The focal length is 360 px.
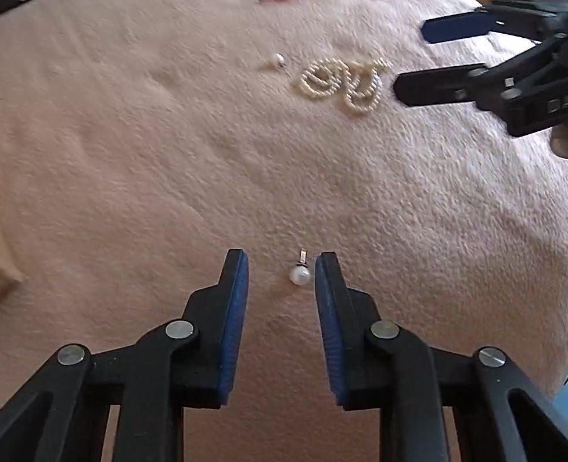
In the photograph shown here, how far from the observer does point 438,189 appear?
0.197m

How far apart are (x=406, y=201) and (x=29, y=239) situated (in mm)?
202

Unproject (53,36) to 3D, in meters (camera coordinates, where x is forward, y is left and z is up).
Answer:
(0.212, 0.188, 0.147)

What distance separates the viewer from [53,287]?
0.471 feet

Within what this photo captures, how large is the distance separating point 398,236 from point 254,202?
0.076m

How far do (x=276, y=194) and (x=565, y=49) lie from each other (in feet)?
0.546

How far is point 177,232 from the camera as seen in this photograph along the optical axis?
0.543 feet

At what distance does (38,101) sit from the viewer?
18.4 cm

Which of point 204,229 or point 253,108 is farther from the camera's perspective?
point 253,108

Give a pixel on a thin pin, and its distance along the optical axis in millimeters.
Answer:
(277, 61), 223 millimeters

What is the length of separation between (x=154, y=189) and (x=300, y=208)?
0.246 feet

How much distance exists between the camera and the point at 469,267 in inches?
7.05

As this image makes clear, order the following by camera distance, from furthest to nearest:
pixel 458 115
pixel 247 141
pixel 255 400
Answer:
pixel 458 115
pixel 247 141
pixel 255 400

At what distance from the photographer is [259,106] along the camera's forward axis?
0.672 ft

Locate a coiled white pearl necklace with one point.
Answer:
[344, 85]

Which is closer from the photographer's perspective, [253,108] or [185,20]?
[253,108]

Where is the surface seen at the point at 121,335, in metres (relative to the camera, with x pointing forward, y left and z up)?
(0.142, 0.070, -0.048)

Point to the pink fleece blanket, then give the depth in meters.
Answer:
(138, 165), 0.177 meters

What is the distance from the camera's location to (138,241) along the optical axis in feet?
0.527

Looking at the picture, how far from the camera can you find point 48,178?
0.164 m
